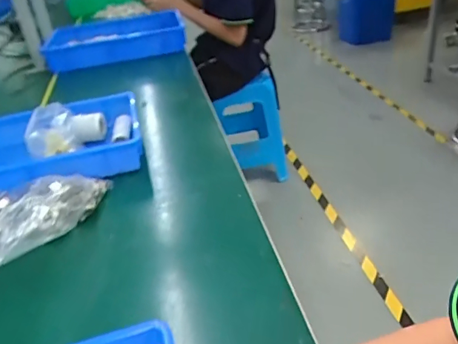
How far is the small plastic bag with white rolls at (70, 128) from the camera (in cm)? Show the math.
Edge pixels: (24, 135), (105, 118)
Real size ~ 14.6 cm
Size in the image = sqrt((105 - 24)**2 + (135 - 118)**2) = 83 px
Focal length ~ 450 px
Depth = focal length * real size / size in the image = 450 * 14.6 / 83 = 79.2 cm
